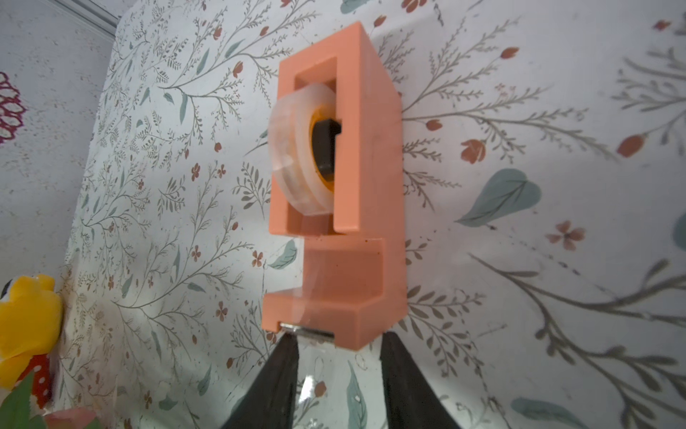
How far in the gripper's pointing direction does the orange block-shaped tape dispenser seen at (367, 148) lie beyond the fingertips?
around 2.9 cm
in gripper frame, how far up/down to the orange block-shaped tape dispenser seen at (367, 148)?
up 6.7 cm
